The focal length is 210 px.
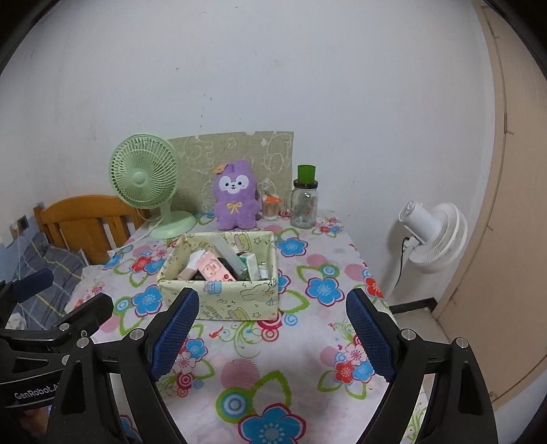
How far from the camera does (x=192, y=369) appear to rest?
0.257m

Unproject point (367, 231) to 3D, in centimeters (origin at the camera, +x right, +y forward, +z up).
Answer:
(39.5, 80.7, 0.9)

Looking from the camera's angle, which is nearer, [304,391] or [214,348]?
[304,391]

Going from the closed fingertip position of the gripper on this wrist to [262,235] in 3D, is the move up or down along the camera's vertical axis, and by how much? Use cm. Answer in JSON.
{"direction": "up", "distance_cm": 3.3}

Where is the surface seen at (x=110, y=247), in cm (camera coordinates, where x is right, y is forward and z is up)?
(-79.6, 81.7, -6.8)

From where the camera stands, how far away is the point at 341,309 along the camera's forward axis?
0.365 metres

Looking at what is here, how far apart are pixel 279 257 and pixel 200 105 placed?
1.771ft

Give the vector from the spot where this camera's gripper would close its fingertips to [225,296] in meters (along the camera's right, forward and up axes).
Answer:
(-0.072, 0.175, -0.059)

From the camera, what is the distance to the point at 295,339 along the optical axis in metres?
0.313

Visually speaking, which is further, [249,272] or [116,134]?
[116,134]

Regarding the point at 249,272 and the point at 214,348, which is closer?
the point at 214,348

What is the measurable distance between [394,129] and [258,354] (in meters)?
0.798

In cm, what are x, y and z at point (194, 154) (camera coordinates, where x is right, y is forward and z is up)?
(-26.5, 64.9, 27.0)

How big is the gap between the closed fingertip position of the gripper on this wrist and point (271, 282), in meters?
0.173

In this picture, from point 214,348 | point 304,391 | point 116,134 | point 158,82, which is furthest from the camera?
point 116,134

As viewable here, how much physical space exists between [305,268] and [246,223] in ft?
0.797

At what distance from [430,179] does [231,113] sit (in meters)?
0.831

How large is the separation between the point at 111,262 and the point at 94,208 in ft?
1.388

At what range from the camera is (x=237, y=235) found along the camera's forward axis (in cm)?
42.4

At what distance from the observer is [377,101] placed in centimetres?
55.6

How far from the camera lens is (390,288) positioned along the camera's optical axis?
0.984 m

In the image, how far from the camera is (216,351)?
0.290 m

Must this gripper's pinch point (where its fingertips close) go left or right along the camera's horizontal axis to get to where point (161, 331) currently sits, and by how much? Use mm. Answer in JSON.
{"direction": "left", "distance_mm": 48}

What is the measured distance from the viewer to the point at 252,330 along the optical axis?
0.331 metres

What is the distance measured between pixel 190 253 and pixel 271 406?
340mm

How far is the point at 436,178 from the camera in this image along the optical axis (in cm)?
68.6

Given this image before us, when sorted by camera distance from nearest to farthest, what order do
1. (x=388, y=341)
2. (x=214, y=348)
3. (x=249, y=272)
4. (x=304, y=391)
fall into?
(x=388, y=341)
(x=304, y=391)
(x=214, y=348)
(x=249, y=272)
